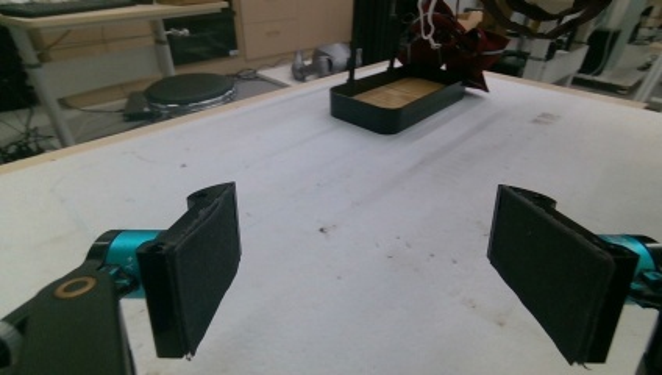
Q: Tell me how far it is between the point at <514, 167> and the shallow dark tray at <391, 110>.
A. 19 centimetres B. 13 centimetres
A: B
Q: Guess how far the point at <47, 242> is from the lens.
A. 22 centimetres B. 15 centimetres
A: A
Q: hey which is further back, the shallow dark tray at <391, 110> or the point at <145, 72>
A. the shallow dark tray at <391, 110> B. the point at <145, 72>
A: B
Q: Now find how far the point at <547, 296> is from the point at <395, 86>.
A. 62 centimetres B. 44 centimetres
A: B
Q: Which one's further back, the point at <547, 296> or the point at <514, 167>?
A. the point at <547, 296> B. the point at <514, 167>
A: B
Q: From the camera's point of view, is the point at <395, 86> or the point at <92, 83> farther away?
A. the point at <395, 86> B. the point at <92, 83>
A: B
